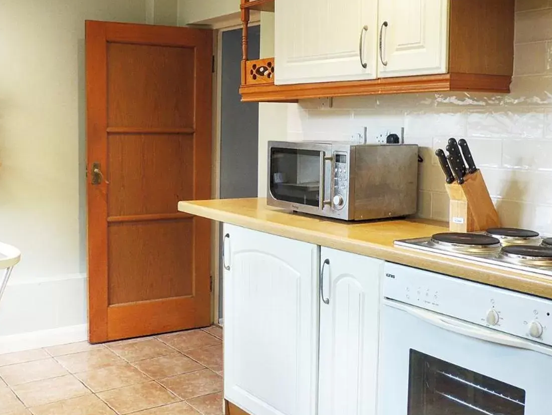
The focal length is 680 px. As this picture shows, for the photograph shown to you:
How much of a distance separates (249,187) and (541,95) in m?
2.88

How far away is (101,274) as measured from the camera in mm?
4190

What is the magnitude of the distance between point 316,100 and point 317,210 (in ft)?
2.73

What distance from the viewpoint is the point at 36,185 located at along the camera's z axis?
4173mm

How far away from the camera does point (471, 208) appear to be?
2.28m

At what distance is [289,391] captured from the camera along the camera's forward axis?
2558 millimetres

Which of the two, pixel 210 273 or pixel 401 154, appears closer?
pixel 401 154

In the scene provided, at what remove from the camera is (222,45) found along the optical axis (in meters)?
4.61

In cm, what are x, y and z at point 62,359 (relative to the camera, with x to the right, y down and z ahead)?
(-123, 87, 398)

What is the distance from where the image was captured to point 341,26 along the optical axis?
8.59 feet

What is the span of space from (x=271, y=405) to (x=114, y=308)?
1.89m

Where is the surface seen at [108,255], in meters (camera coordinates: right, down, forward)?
(-1.03, 0.29, 4.22)

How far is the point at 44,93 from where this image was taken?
4153 millimetres

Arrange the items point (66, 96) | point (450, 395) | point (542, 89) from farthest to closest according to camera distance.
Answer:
point (66, 96)
point (542, 89)
point (450, 395)

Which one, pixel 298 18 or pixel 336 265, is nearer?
pixel 336 265

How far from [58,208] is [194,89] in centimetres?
113

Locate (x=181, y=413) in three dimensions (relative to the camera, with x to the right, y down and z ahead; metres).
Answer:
(-0.44, 0.95, 3.22)

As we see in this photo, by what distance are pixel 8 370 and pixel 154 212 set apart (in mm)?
1240

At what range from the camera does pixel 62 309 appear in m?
4.31

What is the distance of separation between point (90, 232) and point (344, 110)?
1860mm

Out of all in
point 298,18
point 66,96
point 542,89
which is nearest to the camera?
point 542,89

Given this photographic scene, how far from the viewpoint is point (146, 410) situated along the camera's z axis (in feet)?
10.6

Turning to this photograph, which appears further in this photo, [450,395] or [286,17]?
[286,17]
